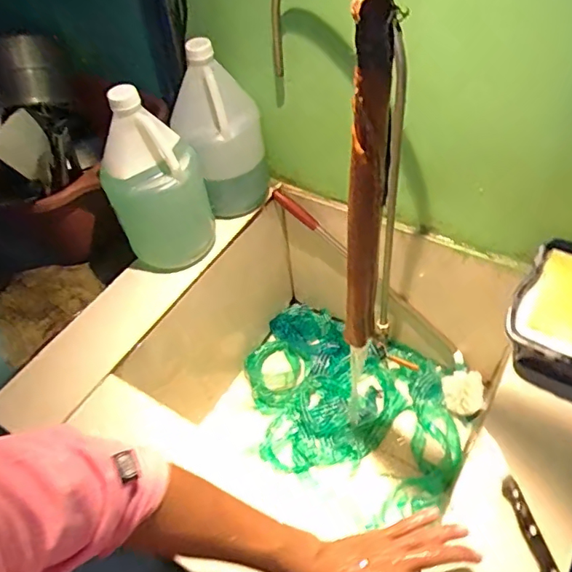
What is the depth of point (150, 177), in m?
0.733
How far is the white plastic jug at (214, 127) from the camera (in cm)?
85.8
